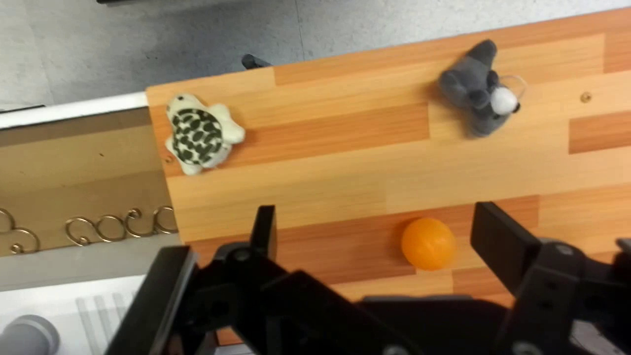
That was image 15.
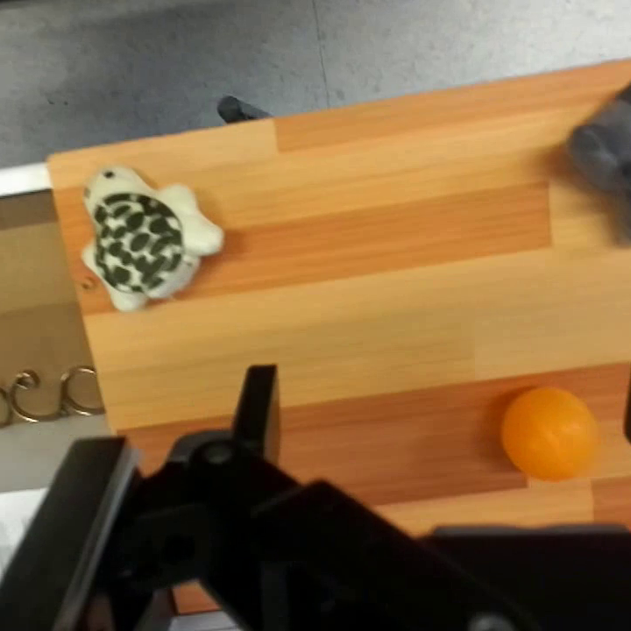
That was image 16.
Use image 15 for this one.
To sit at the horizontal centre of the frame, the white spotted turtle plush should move right.
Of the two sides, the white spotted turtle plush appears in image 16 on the left.
